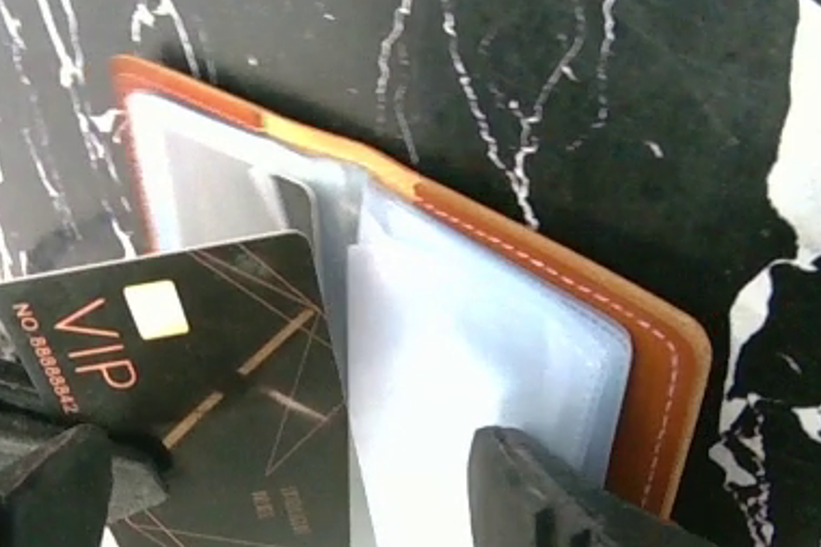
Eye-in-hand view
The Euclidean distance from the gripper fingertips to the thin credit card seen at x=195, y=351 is 0.9 inches.
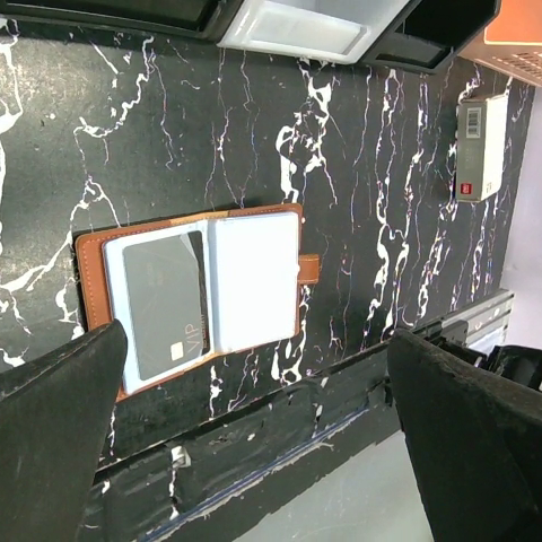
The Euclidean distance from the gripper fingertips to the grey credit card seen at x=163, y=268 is 5.0 inches.
